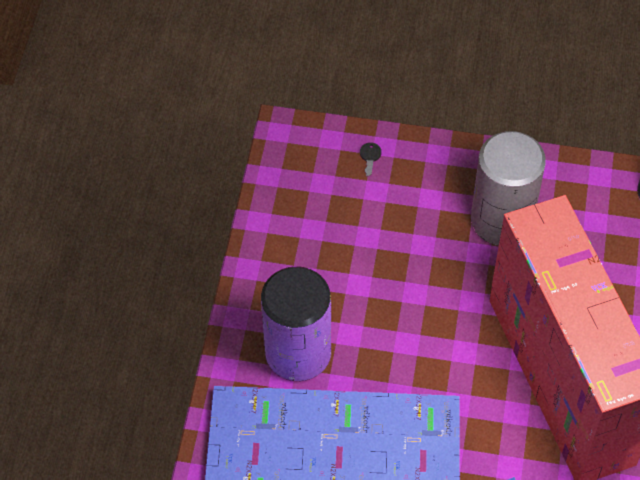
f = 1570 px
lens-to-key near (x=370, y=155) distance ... 171 cm.
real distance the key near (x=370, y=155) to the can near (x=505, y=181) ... 21 cm.
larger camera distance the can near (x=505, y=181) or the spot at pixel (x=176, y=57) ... The spot at pixel (x=176, y=57).
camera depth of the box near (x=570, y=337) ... 140 cm.
